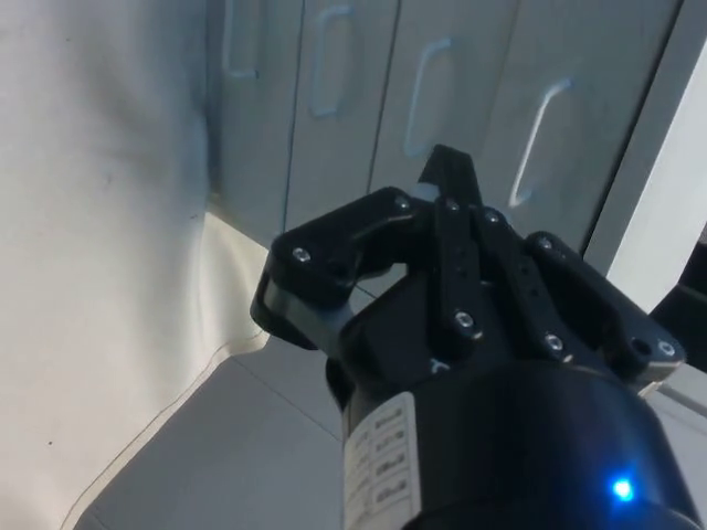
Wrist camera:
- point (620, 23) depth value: 12.8 in.
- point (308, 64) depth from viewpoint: 18.2 in.
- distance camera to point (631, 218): 13.9 in.
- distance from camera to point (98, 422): 24.6 in.
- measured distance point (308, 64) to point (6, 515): 18.2 in.
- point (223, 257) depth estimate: 25.1 in.
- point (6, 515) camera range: 23.1 in.
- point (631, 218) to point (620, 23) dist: 3.8 in.
